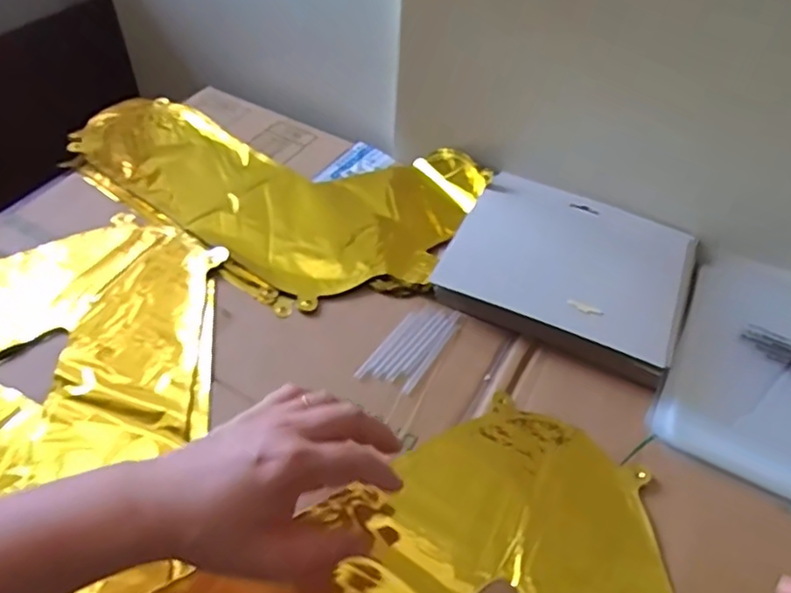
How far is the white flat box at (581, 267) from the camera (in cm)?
53.6
